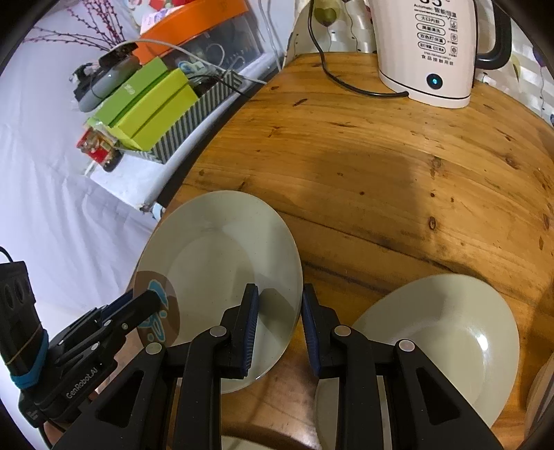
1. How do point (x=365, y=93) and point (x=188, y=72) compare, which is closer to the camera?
Point (x=365, y=93)
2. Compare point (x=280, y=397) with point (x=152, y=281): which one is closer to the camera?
Point (x=280, y=397)
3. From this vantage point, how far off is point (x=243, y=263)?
14.0cm
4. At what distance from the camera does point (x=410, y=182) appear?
14.9cm
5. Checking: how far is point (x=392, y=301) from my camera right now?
10.7cm
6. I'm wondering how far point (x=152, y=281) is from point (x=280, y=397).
13.9cm
